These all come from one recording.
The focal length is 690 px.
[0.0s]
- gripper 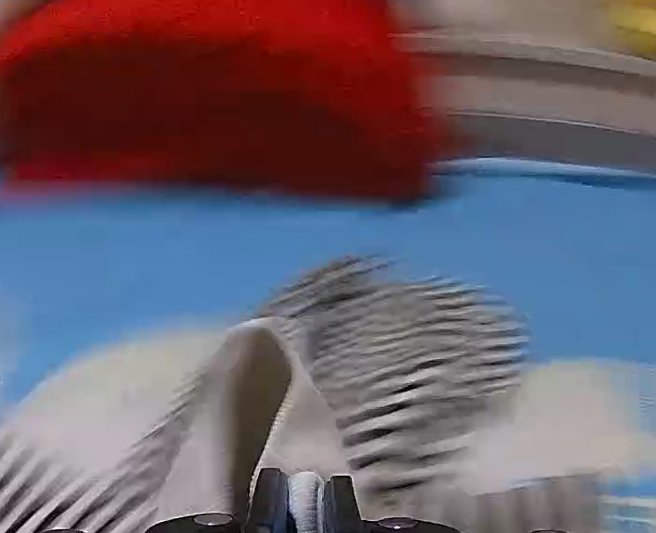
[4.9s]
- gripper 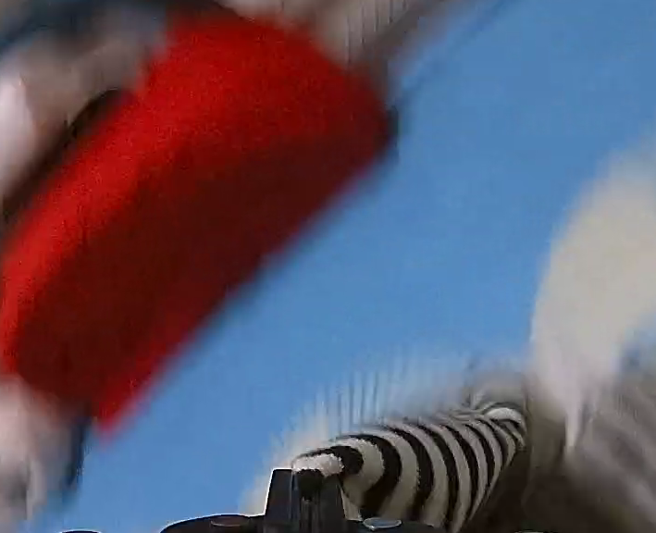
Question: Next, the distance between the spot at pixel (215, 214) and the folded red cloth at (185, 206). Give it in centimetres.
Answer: Best guess: 3.4 cm.

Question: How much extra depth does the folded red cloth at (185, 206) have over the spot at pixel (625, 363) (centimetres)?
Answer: By about 37.9 cm.

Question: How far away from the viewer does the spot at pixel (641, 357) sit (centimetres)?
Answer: Looks like 35.1 cm.

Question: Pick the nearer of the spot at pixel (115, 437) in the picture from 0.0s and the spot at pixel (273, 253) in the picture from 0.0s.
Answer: The spot at pixel (115, 437) in the picture from 0.0s is closer to the camera.

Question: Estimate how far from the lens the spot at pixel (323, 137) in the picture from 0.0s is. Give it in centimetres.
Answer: Depth: 75.4 cm.

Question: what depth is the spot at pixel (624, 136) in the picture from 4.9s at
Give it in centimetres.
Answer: I'd say 47.5 cm.

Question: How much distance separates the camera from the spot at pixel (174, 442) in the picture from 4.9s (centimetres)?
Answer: Depth: 73.6 cm.

